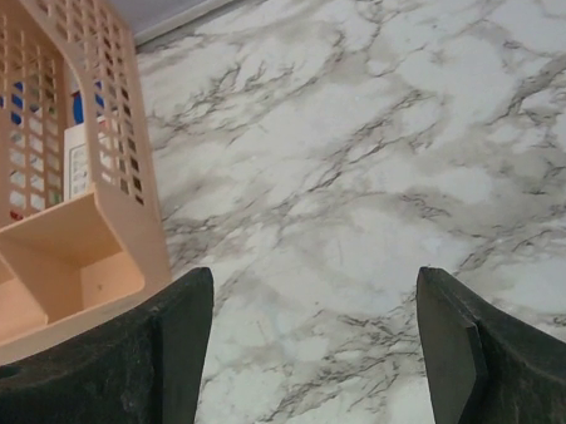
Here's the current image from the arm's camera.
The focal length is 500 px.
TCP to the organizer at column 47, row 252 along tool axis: 14.5 centimeters
